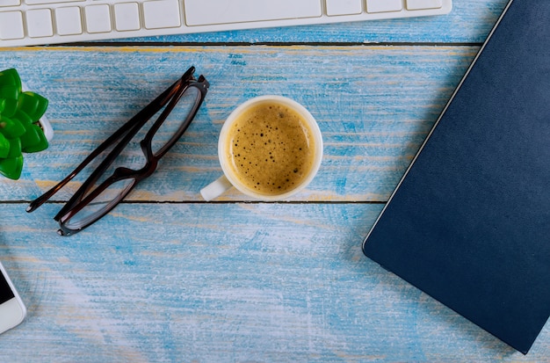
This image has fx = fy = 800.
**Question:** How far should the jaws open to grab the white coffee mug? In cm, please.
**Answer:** 8.5 cm

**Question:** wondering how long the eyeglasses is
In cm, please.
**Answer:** 14.1 cm

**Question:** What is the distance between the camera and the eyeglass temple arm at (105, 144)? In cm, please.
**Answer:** 52.5 cm

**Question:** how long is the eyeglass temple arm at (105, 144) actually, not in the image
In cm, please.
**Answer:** 13.6 cm

